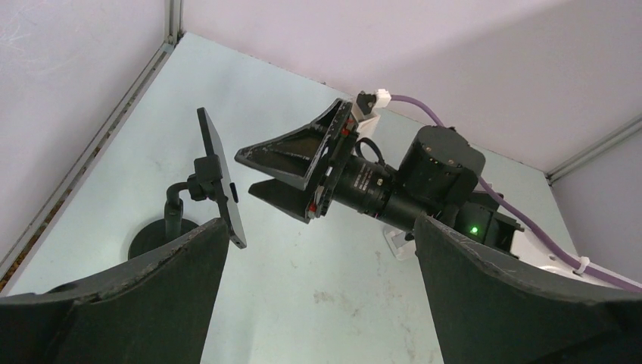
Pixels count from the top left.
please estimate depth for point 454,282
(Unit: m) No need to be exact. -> About 0.10 metres.
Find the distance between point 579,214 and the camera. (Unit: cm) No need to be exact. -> About 95 centimetres.
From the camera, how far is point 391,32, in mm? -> About 730 millimetres.
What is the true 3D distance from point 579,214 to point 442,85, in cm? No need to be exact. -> About 58 centimetres.
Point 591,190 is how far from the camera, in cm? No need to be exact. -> About 94 centimetres.
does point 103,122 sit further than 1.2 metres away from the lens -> No.
